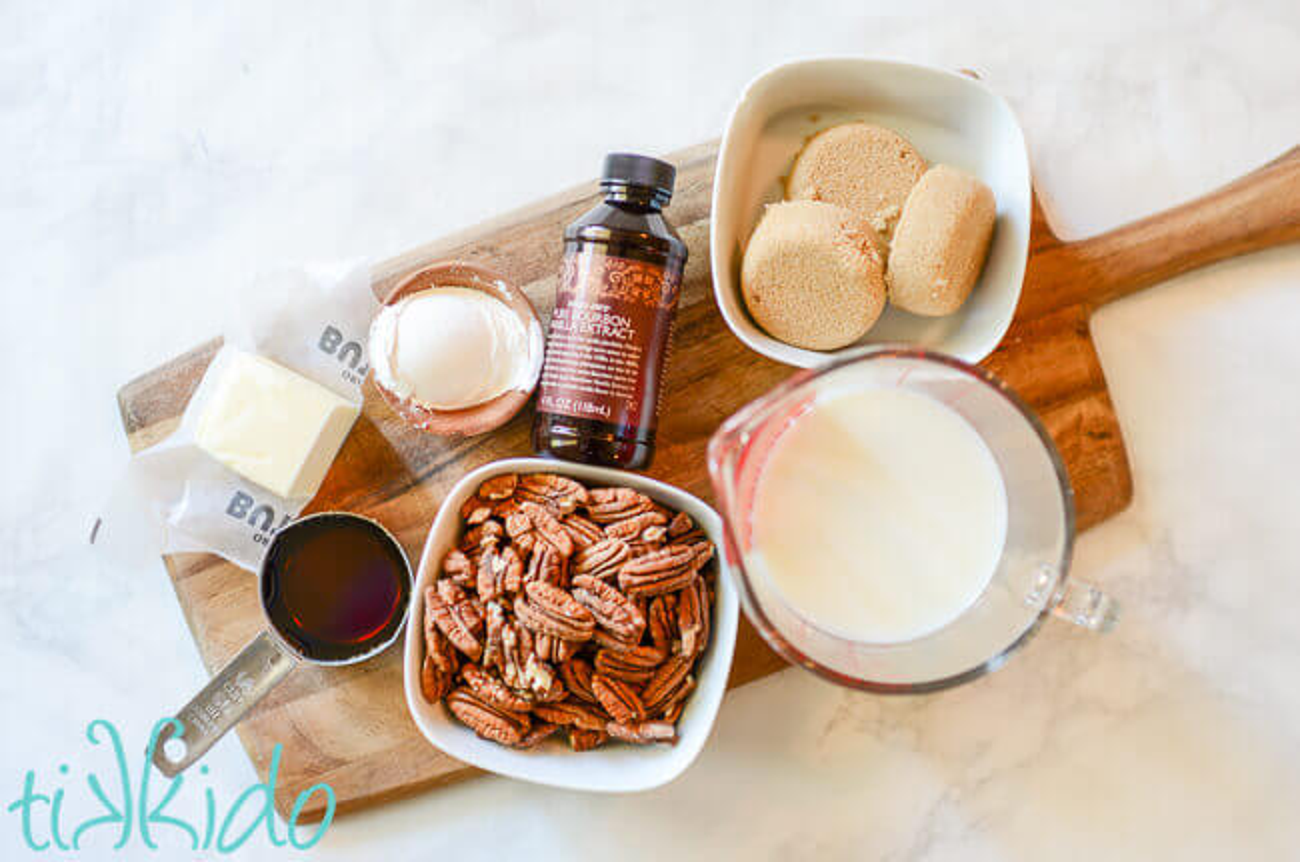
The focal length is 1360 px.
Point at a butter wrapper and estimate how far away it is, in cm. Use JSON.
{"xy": [269, 429], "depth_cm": 56.8}
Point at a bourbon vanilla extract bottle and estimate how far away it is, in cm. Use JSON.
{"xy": [613, 321], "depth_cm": 53.9}
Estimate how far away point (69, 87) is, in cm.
66.7
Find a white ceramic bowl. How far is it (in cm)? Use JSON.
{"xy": [559, 755], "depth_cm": 54.6}
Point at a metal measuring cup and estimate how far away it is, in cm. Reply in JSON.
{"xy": [273, 651], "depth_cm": 58.1}
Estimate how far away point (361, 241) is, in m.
0.638
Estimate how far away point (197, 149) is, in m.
0.656
